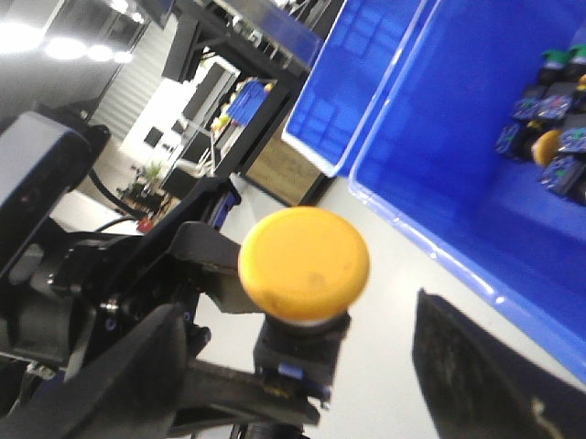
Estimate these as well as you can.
- how far do my fingers have to go to hit the yellow button at (304,256), each way
I need it in inches.
- right 0.1 in, up 0.5 in and forward 0.7 in
